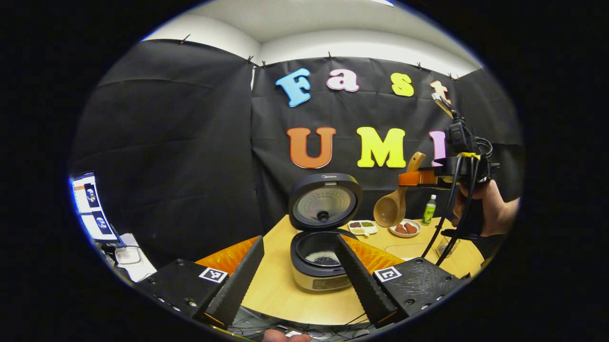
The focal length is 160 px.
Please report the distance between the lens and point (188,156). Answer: about 23.8 inches
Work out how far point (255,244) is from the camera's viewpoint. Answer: about 4.7 inches
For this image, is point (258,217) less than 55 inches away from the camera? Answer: yes
